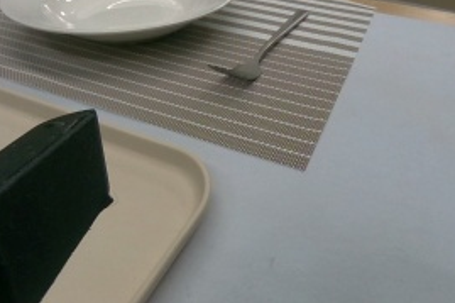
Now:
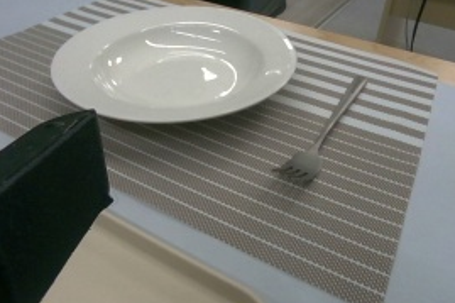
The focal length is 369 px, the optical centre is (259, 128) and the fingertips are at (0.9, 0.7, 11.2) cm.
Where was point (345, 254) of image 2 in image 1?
[278, 132]
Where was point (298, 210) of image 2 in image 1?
[236, 104]
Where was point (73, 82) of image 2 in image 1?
[22, 10]
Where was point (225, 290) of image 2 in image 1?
[165, 154]
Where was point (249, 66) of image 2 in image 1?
[193, 0]
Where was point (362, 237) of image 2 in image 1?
[294, 120]
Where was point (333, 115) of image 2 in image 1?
[272, 38]
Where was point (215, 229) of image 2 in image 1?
[159, 120]
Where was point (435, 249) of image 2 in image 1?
[359, 125]
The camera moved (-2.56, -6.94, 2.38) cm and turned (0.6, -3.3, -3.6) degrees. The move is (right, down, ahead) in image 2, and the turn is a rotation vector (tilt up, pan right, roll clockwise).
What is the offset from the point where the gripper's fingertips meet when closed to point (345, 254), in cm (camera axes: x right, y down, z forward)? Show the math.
Match in image 1: (278, 132)
Lens distortion: small
With the camera's turn undone = (278, 132) rotated by (-0.6, 3.3, 3.6) degrees = (299, 138)
Parallax in y = 138 - 254 = -116 px
Pixels from centre = 138 - 128 = 10 px
Depth = (focal length * move down - pixels from centre * move ahead) / parallax = (369 * (-6.94) - 10 * 2.38) / (-116) = (-2560.86 - 23.8) / (-116) = -2584.66 / (-116) = 22.3 cm
Right of the camera = (x - centre x) * depth / focal length = (345 - 259) * 22.3 / 369 = 5.2 cm
Down from the camera = (y - centre y) * depth / focal length = (254 - 128) * 22.3 / 369 = 7.6 cm
From the fingertips = (right, down, depth) - fingertips = (5.2, 7.6, 22.3) - (0.9, 0.7, 11.2) = (4.3, 6.9, 11.1) cm
Between the fingers? no
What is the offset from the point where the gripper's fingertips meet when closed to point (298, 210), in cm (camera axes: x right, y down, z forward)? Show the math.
Match in image 1: (236, 104)
Lens distortion: small
With the camera's turn undone = (236, 104) rotated by (-0.6, 3.3, 3.6) degrees = (259, 107)
Parallax in y = 107 - 210 = -103 px
Pixels from centre = 107 - 128 = -21 px
Depth = (focal length * move down - pixels from centre * move ahead) / parallax = (369 * (-6.94) - (-21) * 2.38) / (-103) = (-2560.86 - (-49.98)) / (-103) = -2510.88 / (-103) = 24.4 cm
Right of the camera = (x - centre x) * depth / focal length = (298 - 259) * 24.4 / 369 = 2.6 cm
Down from the camera = (y - centre y) * depth / focal length = (210 - 128) * 24.4 / 369 = 5.4 cm
From the fingertips = (right, down, depth) - fingertips = (2.6, 5.4, 24.4) - (0.9, 0.7, 11.2) = (1.7, 4.7, 13.2) cm
Between the fingers? no
